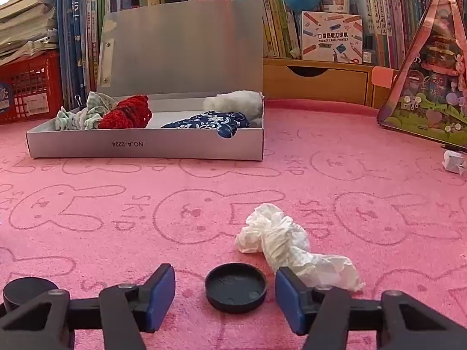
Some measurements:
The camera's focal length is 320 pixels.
### would the black cap at [235, 286] be more than 20 millimeters across
(yes/no)
yes

### How far does the open grey box at [145, 145] sit from the black cap at [235, 286]? Answer in a sentence.
The black cap at [235, 286] and the open grey box at [145, 145] sit about 218 millimeters from each other.

### Guess how far the black cap at [235, 286] is from the lens. Answer in a sentence.
The black cap at [235, 286] lies at roughly 169 millimeters from the camera.

